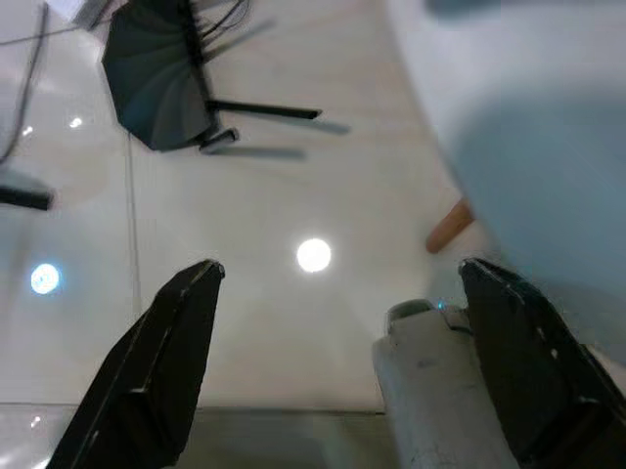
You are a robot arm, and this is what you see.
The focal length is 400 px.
Q: The spot at <128, 151>: more than 100 cm from the lens or not? Answer in JSON.
A: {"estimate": false}
Q: Depth reading at the spot at <22, 158>? [cm] Answer in JSON.
A: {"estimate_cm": 71.5}
Q: ok so the spot at <143, 253> and the spot at <470, 275>, which one is further away from the camera in this shot
Answer in JSON.
A: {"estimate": "spot at <143, 253>"}
Q: Is the spot at <58, 251> at less than 40 cm from the camera? Answer in JSON.
A: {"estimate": false}
Q: Guess how far the spot at <201, 375> is from the lens. [cm] Answer in JSON.
A: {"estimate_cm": 9.3}
Q: The spot at <188, 333> — depth? [cm] Answer in JSON.
A: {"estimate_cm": 8.3}
